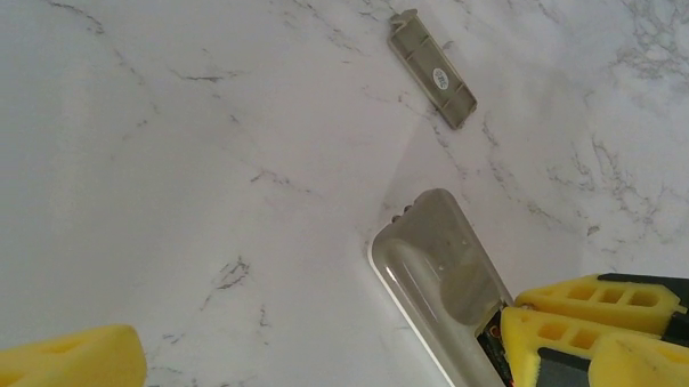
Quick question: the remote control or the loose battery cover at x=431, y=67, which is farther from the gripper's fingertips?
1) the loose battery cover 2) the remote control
1)
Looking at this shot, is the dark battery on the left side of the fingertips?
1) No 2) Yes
1)
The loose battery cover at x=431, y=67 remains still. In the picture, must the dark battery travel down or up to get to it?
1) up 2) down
1)
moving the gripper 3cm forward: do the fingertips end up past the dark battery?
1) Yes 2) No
2)
